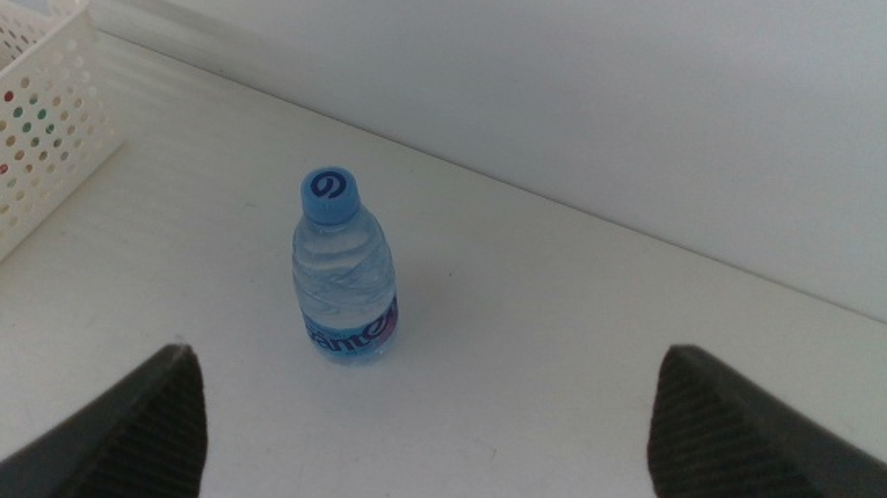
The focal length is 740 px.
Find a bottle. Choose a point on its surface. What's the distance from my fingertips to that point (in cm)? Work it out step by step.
Where the fingertips would meet: pixel (421, 406), depth ≈ 11.9 cm
Bottle: pixel (342, 252), depth ≈ 42.9 cm
Forward = object depth - fingertip depth = 42.9 - 11.9 = 31.0 cm
Right of the fingertips ≈ -2.7 cm
Down from the fingertips ≈ -0.6 cm
Distance = √(forward² + right² + down²) = √(31.0² + (-2.7)² + (-0.6)²) = 31.1 cm
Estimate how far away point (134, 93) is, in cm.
69.2
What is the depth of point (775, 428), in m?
0.088
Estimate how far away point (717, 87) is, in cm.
46.2
